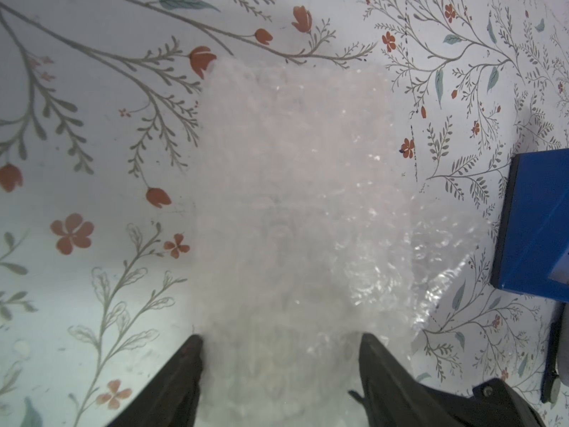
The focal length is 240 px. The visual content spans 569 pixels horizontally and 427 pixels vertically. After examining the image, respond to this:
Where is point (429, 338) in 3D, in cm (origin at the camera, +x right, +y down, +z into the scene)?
(13.3, 10.8, 21.6)

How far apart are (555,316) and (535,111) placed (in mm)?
264

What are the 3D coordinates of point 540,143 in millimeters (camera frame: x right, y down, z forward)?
(306, -79, 276)

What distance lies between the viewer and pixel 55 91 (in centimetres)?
10.8

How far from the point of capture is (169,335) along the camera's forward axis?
5.14 inches

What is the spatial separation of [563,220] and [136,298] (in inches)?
14.94

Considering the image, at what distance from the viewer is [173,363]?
0.259 feet

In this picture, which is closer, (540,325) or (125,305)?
(125,305)

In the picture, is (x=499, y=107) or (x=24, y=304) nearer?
(x=24, y=304)

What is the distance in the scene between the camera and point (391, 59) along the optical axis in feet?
0.59

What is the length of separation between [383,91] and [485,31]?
0.15 m

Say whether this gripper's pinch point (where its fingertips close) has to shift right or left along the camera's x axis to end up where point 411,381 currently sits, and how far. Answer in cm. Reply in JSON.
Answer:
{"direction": "right", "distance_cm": 3.4}

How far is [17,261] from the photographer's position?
106 mm

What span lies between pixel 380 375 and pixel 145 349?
11.6 centimetres

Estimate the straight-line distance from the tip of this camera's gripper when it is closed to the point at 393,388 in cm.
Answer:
4.0

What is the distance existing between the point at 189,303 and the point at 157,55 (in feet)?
0.40

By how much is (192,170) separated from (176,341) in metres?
0.09

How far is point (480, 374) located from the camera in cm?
25.3

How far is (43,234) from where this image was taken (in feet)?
0.36

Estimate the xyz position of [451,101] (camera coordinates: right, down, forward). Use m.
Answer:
(0.152, -0.095, 0.211)

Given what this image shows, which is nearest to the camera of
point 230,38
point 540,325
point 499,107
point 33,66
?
point 33,66

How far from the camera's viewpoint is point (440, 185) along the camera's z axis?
21.1 centimetres

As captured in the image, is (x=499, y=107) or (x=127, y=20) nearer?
(x=127, y=20)

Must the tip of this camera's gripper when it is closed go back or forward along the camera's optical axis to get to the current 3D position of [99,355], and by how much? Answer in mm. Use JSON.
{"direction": "forward", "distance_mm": 24}

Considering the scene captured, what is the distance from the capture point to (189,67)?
128mm

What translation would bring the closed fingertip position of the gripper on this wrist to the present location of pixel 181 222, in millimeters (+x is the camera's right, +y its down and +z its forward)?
(-58, -45, 34)

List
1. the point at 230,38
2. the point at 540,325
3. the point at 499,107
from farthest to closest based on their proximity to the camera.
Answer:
the point at 540,325 > the point at 499,107 > the point at 230,38
